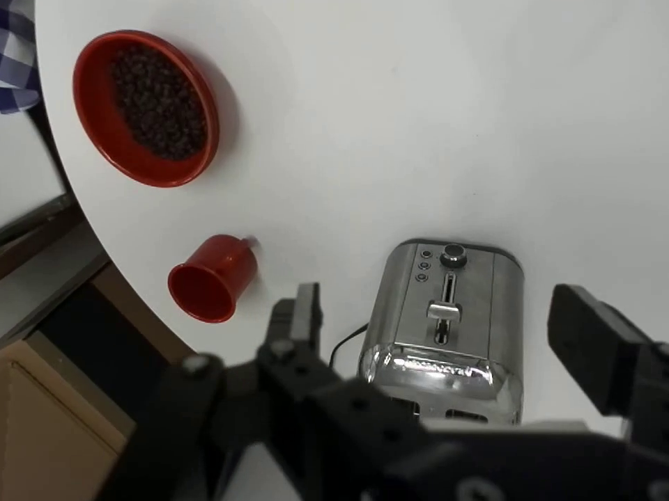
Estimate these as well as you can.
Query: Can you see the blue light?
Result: no
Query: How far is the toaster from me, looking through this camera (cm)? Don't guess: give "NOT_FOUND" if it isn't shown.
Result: approximately 46.3 centimetres
